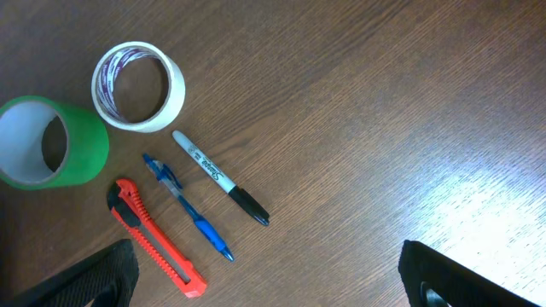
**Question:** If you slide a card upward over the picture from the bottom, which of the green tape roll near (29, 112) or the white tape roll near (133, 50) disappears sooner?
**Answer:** the green tape roll

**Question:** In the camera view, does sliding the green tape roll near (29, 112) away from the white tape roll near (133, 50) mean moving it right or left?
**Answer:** left

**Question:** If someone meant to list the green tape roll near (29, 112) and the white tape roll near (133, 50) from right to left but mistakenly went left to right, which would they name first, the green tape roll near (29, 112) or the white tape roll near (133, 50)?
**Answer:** the green tape roll

